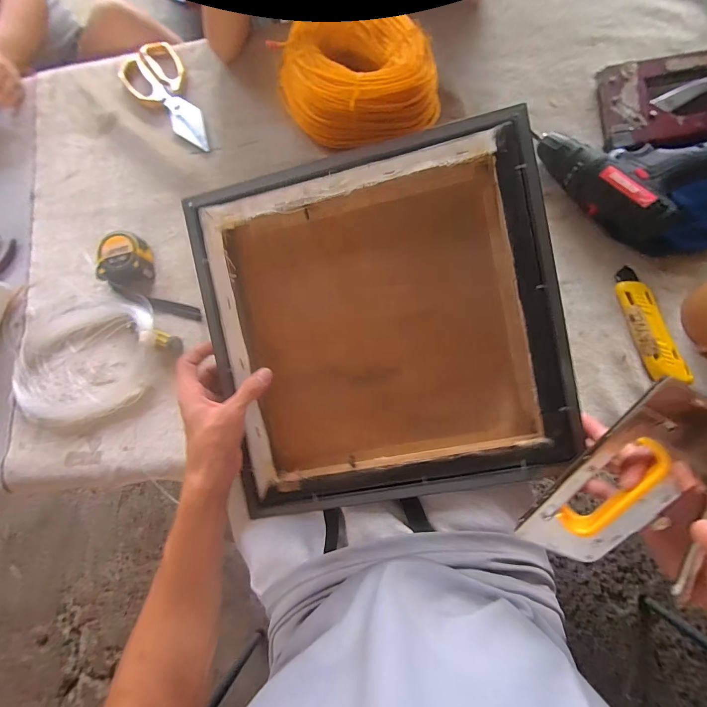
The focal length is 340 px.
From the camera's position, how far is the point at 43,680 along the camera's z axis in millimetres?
1126

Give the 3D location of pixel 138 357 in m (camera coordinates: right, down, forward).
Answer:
(-0.289, 0.006, 0.454)

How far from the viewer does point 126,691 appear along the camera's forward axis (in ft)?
0.85

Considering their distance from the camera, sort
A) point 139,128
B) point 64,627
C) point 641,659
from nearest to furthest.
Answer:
point 139,128, point 641,659, point 64,627

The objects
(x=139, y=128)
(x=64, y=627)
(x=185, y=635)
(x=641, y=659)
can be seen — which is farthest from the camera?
(x=64, y=627)

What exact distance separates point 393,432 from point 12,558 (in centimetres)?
170.7

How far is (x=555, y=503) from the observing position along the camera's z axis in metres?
0.28

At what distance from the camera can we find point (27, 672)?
45.27 inches

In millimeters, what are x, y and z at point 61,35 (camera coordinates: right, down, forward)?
(-663, -724, 767)

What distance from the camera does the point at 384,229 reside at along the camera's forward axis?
0.34m

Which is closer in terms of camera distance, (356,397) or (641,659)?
(356,397)

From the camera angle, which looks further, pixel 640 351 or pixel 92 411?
pixel 92 411

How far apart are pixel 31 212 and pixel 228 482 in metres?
0.58

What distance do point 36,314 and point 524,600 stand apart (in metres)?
0.74

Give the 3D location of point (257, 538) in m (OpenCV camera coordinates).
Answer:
(-0.128, 0.247, 0.450)

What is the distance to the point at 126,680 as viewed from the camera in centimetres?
26.2

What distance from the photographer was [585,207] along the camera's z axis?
1.393ft

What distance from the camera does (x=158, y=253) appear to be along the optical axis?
0.50 metres

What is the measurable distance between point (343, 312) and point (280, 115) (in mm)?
391

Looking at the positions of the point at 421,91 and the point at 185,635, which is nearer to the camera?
the point at 185,635

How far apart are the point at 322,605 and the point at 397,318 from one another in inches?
12.35

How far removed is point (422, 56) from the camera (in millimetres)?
432

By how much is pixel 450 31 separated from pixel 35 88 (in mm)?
698
